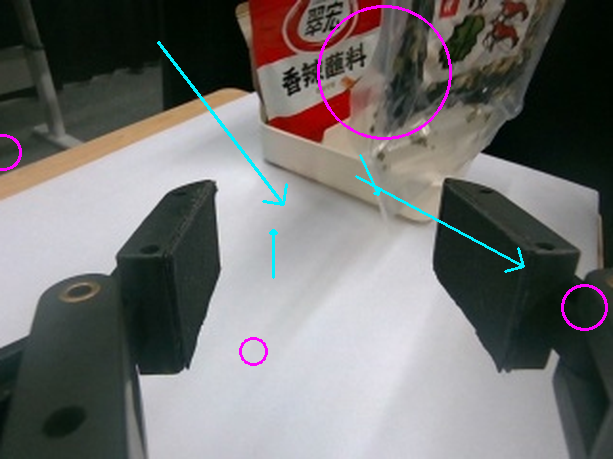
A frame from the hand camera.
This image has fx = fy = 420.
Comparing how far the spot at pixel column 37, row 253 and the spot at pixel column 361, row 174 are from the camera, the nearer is the spot at pixel column 37, row 253.
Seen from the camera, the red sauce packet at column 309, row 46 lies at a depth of 42cm.
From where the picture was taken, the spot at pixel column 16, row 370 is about 7cm away.
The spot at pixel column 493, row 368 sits 30cm from the camera.
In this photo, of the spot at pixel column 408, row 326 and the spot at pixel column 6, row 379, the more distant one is the spot at pixel column 408, row 326.
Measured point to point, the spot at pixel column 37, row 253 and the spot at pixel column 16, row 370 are 32cm apart.
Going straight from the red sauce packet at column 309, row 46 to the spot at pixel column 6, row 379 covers 42cm.
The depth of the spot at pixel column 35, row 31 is 147cm.
